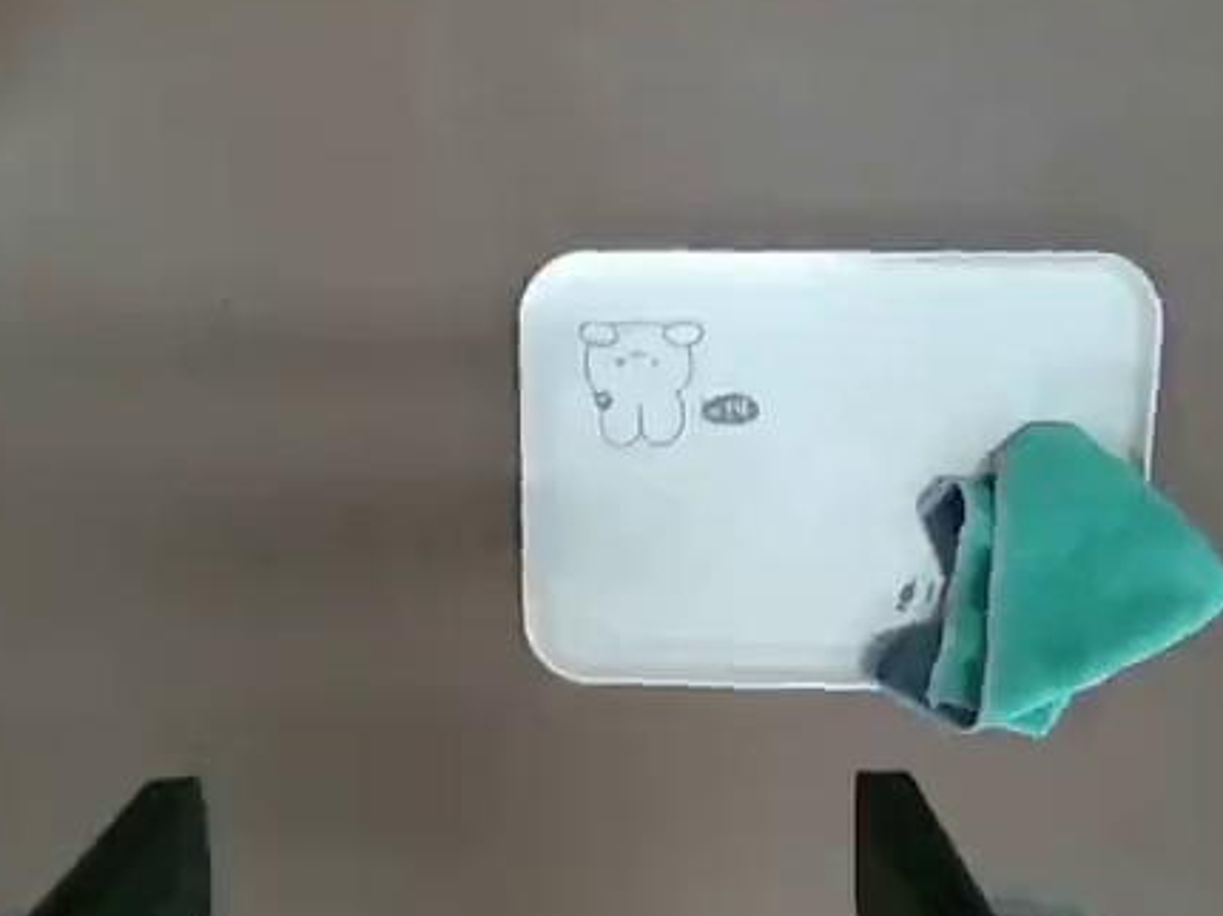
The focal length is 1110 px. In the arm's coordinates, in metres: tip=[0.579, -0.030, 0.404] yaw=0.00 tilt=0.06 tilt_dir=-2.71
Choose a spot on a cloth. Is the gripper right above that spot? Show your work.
Cloth: pixel (1082, 576)
Where the gripper would land: (633, 390)
Error right in the picture ≈ 0.209 m
Error up in the picture ≈ -0.083 m
Picture right, in the arm's axes = (cos(yaw), sin(yaw)) = (cos(0.00), sin(0.00)) = (1.000, 0.000)
Picture up, in the arm's axes = (-sin(yaw), cos(yaw)) = (0.000, 1.000)
Move = error right × picture right + error up × picture up = 0.209 × (1.000, 0.000) + (-0.083) × (0.000, 1.000) = (0.209, -0.083) m
Goal = tip + move = (0.579, -0.030) + (0.209, -0.083) = (0.788, -0.113) m
Length of the move = √(0.209² + (-0.083)²) = 0.225 m
Lined up (within 0.02 m)? 0.225 ≥ 0.02, so no
